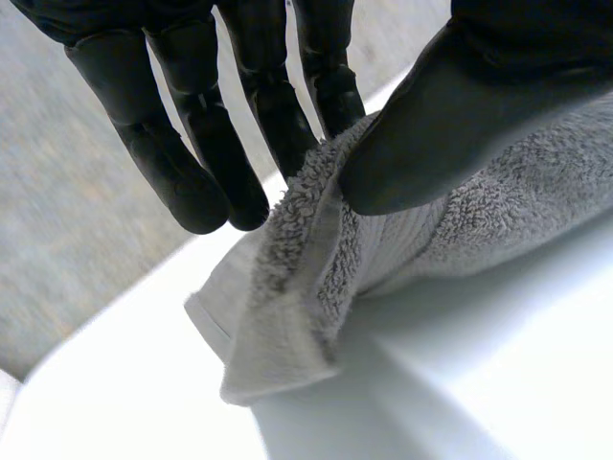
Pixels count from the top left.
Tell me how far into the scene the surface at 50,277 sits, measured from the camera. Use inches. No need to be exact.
Roughly 21 inches from the viewpoint.
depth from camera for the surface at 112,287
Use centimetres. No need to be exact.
The camera is 58 centimetres from the surface at 112,287.
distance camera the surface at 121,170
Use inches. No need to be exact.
22 inches from the camera.
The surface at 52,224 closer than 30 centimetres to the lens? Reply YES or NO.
NO
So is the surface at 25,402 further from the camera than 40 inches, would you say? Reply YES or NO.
NO
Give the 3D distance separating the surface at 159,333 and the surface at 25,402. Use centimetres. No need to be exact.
Close to 24 centimetres.
